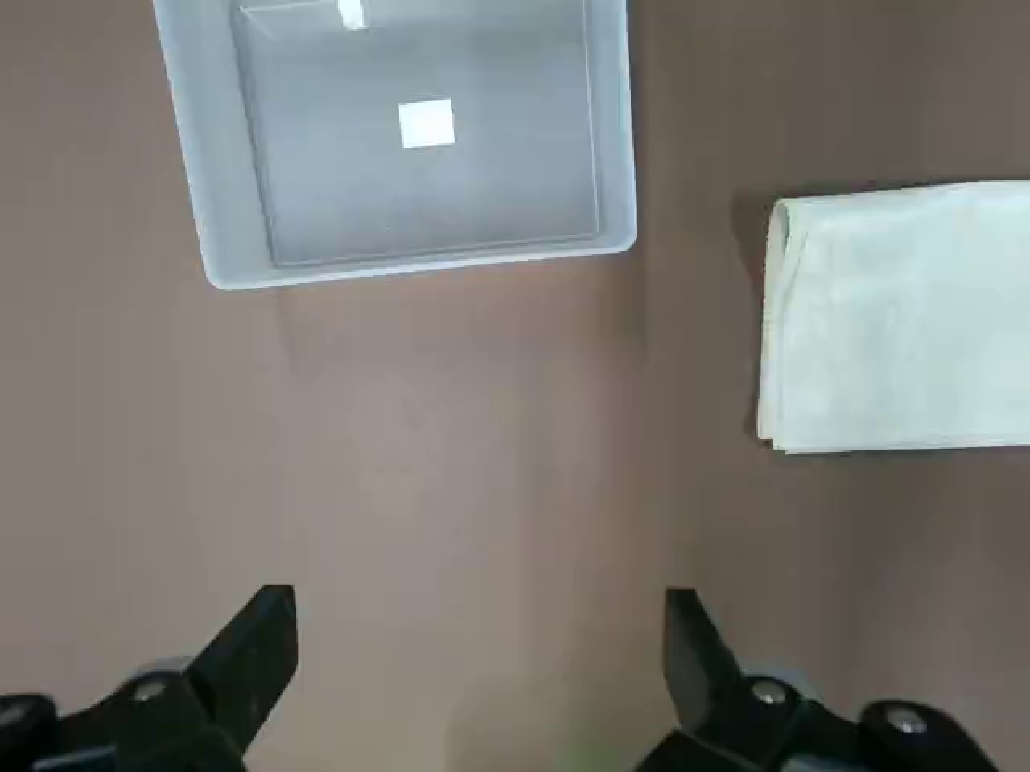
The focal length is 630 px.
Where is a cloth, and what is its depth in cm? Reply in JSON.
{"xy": [895, 325], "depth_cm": 55.1}
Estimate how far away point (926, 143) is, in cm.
53.6
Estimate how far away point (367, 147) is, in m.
0.544
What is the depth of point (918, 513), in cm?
60.3
